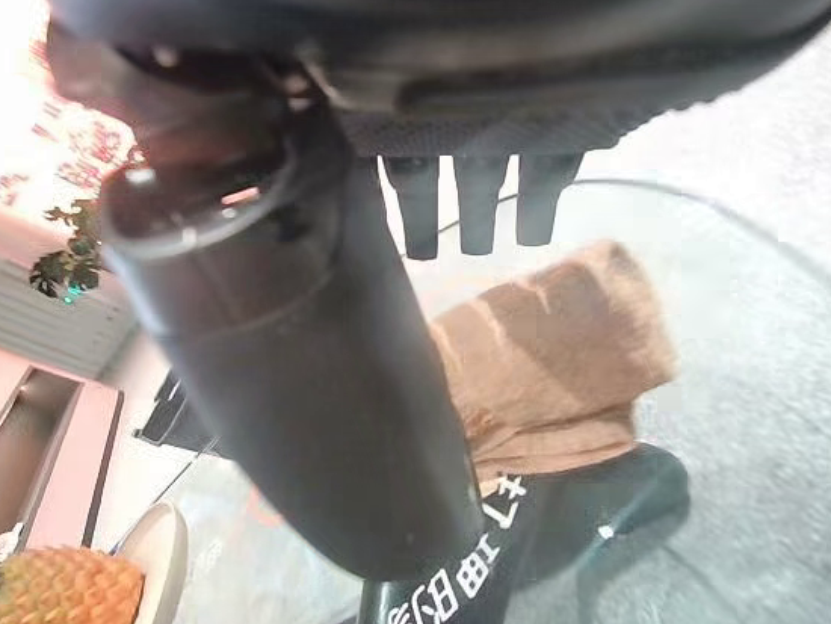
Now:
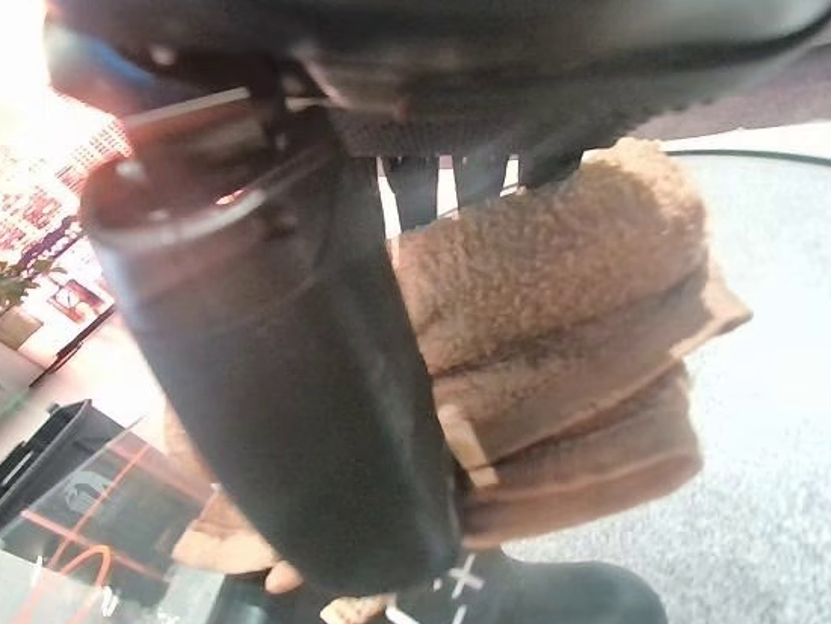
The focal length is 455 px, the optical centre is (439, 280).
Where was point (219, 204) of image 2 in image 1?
moved
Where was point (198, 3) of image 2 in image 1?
on the gripper
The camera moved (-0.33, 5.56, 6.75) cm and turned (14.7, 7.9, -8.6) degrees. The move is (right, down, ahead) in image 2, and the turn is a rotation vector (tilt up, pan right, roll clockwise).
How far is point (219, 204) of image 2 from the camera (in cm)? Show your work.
Match in image 1: it moved, so can't triangulate
Estimated depth ≈ 5.6 cm
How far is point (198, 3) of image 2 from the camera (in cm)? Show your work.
Match in image 1: it moves with the camera, so can't triangulate
Estimated depth ≈ 4.7 cm
